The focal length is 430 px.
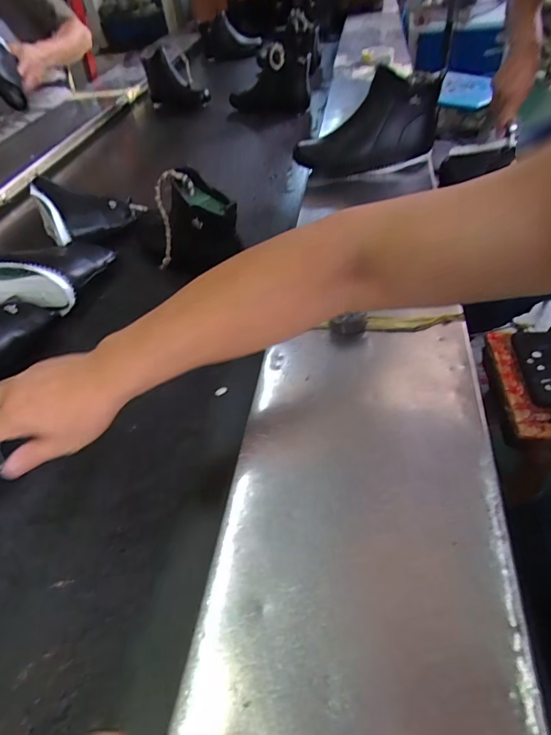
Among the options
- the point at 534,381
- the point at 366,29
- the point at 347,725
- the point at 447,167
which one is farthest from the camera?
the point at 366,29

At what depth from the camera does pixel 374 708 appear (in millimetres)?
267

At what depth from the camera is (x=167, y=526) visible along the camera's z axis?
1.308 ft

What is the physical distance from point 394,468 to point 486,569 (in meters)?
0.099

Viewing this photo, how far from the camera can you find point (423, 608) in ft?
0.990

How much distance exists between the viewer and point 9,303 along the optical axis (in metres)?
0.575

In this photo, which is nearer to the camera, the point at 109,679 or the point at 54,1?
the point at 109,679

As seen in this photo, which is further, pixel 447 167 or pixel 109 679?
pixel 447 167

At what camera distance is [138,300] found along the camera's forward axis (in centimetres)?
67.5

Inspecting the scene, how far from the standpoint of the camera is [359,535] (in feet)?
1.112

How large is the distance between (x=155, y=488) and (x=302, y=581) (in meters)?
0.183

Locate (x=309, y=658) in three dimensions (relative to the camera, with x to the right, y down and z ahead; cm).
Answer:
(2.3, 19.5, 28.6)

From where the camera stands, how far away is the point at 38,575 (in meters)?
0.384

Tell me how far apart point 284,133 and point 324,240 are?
975 mm

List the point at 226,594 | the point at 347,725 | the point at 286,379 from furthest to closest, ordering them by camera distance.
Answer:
the point at 286,379
the point at 226,594
the point at 347,725

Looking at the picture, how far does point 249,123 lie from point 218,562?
1345 millimetres

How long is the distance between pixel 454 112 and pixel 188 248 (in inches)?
41.75

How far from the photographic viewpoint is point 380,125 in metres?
0.743

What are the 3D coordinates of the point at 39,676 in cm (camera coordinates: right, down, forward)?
(-18.3, 23.9, 33.2)

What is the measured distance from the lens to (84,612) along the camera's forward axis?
0.360 m

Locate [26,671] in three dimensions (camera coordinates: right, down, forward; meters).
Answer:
(-0.195, 0.238, 0.335)

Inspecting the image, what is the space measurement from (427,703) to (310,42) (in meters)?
1.856

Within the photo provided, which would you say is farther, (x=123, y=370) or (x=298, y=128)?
(x=298, y=128)
